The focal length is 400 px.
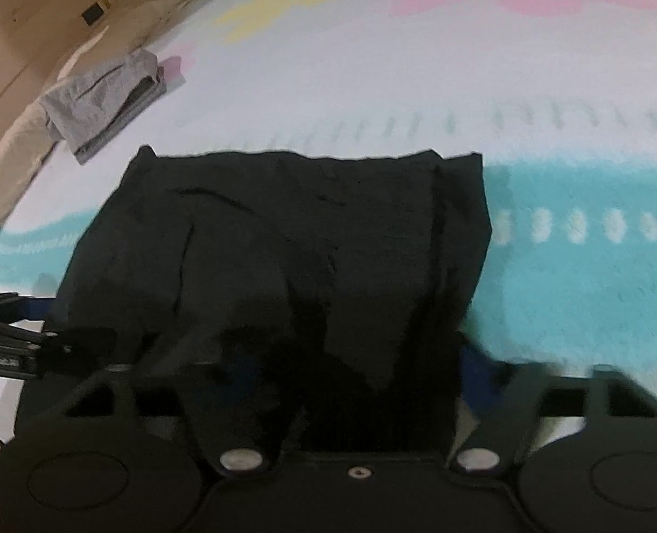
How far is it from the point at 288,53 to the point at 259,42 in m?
0.095

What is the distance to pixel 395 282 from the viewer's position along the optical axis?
0.150 meters

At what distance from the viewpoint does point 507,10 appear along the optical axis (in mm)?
266

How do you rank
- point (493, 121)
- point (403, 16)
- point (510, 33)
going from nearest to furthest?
point (493, 121) < point (510, 33) < point (403, 16)

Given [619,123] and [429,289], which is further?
[619,123]

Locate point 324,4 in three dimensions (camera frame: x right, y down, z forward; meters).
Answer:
(-0.012, -0.333, 0.432)

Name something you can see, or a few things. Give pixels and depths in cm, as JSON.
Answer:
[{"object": "pants", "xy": [303, 232], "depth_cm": 18.5}, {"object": "folded grey garment", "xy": [99, 102], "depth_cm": 49.8}]

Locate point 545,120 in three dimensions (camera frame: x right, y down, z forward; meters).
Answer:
(0.119, -0.081, 0.188)

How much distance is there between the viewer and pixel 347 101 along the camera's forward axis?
27.9 cm

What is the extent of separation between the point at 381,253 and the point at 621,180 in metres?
0.122

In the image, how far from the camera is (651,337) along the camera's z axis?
0.112 m

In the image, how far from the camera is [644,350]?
11.2 centimetres

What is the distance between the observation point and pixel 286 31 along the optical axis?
16.85 inches

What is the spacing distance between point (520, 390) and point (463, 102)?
0.655 ft

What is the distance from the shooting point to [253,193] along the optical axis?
0.212 metres

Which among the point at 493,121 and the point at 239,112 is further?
the point at 239,112

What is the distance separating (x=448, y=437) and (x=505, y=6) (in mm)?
343

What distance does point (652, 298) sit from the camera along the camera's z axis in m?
0.119
